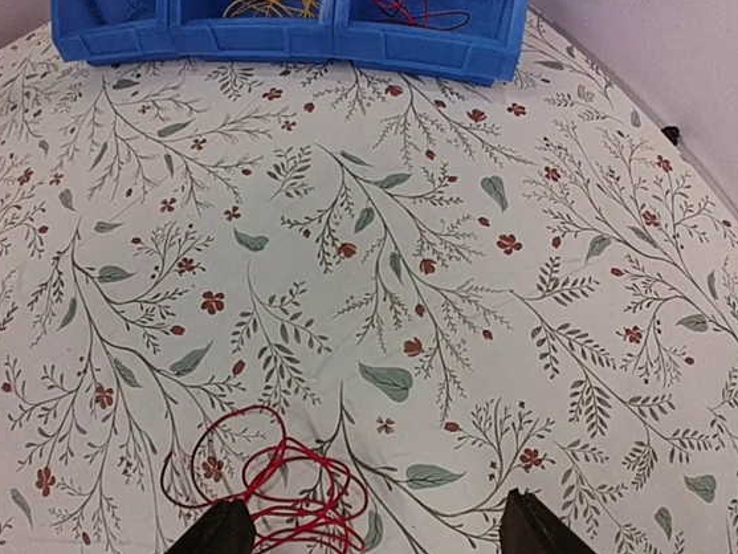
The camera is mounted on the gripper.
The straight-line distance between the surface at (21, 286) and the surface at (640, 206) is 0.50 metres.
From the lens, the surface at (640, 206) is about 0.32 metres away.
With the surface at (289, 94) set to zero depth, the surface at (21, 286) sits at -0.09 metres.
